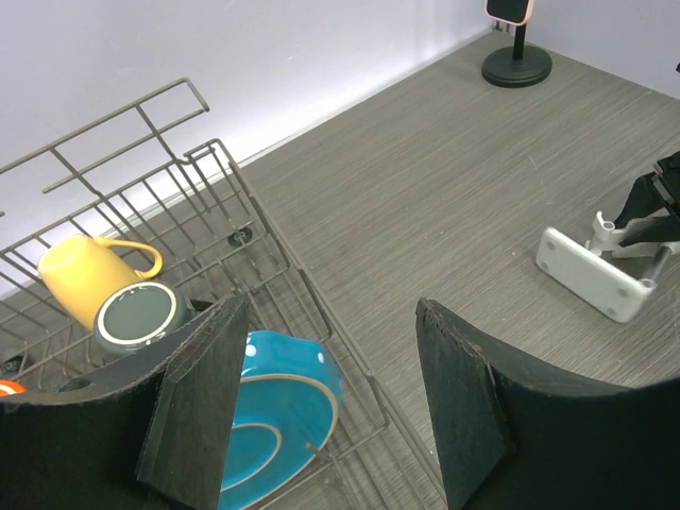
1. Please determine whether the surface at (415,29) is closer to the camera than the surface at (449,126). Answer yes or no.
no
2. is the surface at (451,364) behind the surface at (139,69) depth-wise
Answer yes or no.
no
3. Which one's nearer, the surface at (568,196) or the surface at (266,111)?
surface at (568,196)
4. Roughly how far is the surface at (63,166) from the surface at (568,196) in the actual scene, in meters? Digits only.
0.709
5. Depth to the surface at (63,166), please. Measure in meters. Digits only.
0.608
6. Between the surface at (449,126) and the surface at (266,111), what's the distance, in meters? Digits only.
0.311
